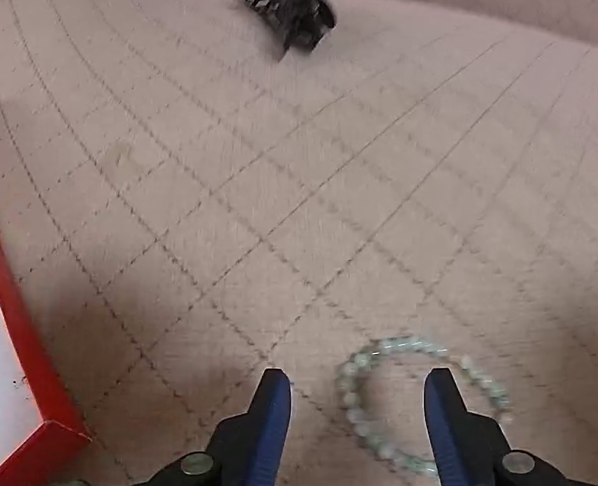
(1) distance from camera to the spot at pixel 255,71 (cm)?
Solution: That's 25.6 cm.
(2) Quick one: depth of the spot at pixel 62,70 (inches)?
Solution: It's about 10.0 in away.
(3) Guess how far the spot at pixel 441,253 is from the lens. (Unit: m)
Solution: About 0.186 m.
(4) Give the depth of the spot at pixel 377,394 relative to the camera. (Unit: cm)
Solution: Roughly 14.9 cm.
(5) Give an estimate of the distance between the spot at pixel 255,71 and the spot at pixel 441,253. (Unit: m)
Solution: Around 0.162 m, point to point.
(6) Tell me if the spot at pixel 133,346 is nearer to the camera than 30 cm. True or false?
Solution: true
